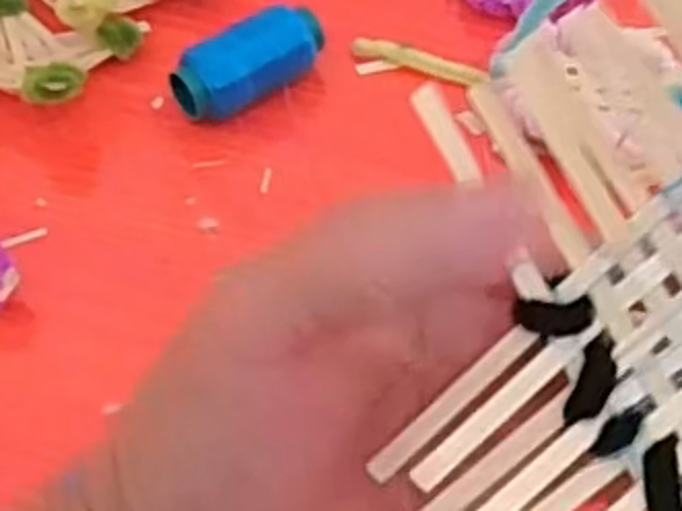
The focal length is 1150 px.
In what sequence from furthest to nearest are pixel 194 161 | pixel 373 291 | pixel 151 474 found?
pixel 194 161, pixel 151 474, pixel 373 291

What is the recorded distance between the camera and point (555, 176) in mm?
231

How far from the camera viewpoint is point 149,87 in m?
0.41

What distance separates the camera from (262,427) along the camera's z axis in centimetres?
21.4

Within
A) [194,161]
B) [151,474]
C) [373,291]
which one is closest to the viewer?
[373,291]

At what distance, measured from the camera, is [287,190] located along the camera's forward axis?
380 mm

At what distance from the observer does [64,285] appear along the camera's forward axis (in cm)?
36.2

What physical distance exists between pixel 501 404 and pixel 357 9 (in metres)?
0.24

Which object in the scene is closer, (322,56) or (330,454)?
(330,454)

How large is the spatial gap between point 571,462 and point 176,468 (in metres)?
0.08

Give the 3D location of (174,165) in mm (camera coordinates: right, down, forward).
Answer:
(-56, -30, 387)

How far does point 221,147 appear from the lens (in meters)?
0.39

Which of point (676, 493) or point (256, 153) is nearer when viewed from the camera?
point (676, 493)

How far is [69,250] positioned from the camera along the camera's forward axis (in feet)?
1.21

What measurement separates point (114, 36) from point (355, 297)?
0.24 metres

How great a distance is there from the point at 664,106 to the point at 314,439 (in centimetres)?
9.5

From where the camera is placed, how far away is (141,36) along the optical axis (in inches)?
16.38

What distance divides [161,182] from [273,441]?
0.597 feet

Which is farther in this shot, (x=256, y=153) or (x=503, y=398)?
(x=256, y=153)

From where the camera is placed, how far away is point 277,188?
1.250ft

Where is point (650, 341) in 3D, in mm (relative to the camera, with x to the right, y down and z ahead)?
(63, 17, 236)

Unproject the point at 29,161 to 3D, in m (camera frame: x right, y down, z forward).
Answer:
(-0.106, -0.032, 0.392)
